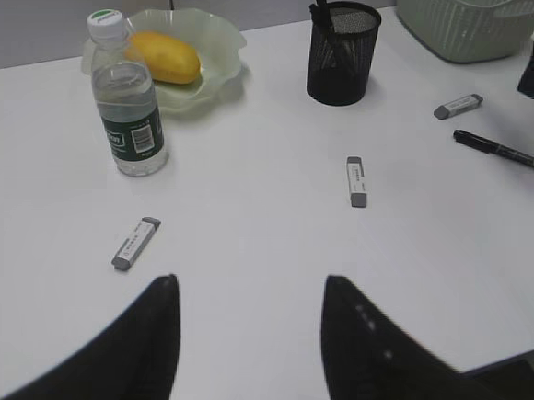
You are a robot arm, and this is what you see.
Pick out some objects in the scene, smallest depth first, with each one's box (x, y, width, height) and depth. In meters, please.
- gray eraser: [111, 217, 50, 53], 0.426 m
- clear plastic water bottle: [87, 9, 81, 167], 0.429 m
- black pen: [454, 130, 80, 38], 0.521 m
- black mesh pen holder: [307, 2, 74, 104], 0.541 m
- gray eraser: [434, 94, 49, 26], 0.569 m
- yellow mango: [125, 31, 76, 54], 0.587 m

